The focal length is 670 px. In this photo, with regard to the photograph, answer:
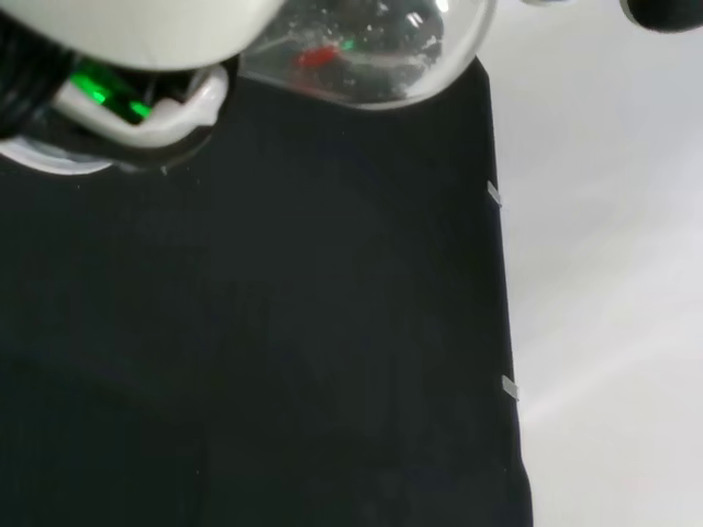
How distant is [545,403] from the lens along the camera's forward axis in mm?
790

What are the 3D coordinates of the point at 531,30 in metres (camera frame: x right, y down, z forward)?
(0.278, -0.370, 1.066)

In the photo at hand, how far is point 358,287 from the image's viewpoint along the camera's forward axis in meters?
0.572

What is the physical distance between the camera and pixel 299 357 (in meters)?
0.477

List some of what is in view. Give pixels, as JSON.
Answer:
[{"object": "clear glass bulb", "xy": [364, 51]}]

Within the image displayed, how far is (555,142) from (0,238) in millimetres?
788

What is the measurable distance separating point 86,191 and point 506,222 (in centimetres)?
67.2

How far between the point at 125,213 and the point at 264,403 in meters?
0.148

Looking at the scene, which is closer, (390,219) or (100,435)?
(100,435)

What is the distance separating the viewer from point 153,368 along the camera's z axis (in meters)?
0.366

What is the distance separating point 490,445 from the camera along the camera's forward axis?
0.714m

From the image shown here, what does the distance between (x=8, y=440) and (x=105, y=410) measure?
0.052 metres

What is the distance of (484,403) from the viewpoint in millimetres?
731

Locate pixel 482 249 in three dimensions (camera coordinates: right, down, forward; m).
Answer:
(0.163, -0.019, 0.854)

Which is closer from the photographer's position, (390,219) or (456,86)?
(390,219)

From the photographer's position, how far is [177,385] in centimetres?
37.8

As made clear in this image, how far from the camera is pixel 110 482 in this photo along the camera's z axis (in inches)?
12.88

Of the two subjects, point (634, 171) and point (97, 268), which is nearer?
point (97, 268)
